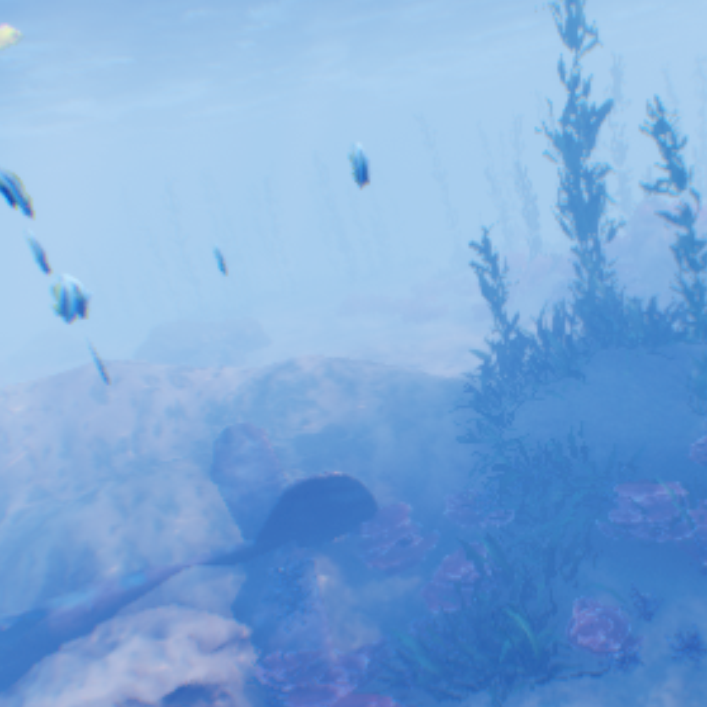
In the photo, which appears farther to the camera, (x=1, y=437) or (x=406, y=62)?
(x=406, y=62)

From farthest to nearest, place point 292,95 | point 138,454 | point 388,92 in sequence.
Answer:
point 388,92 → point 292,95 → point 138,454

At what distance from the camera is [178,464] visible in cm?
1519

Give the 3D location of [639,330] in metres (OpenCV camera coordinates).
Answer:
(5.06, -0.40, 13.71)

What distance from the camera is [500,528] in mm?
13491

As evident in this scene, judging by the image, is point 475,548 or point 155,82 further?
point 155,82

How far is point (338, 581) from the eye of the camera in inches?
530

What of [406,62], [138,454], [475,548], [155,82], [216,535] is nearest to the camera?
[475,548]

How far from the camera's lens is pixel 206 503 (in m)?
14.2

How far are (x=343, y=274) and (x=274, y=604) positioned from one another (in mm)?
47383

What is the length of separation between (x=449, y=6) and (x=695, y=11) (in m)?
29.4

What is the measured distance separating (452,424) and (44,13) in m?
21.4

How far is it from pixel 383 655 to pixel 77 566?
16.7 ft

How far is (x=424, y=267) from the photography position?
53.0 m

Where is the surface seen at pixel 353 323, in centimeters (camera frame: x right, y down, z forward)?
(29, -121, 3839)

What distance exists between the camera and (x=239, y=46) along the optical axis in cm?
4120

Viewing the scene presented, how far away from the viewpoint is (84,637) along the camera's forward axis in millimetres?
12959

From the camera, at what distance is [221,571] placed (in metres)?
13.3

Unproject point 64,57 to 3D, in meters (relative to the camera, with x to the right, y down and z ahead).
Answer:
(-10.77, -11.38, 36.81)

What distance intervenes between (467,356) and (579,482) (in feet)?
32.3

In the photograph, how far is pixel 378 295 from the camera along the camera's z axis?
4252 centimetres

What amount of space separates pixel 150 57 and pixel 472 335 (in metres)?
22.9

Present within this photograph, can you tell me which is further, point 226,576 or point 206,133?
point 206,133
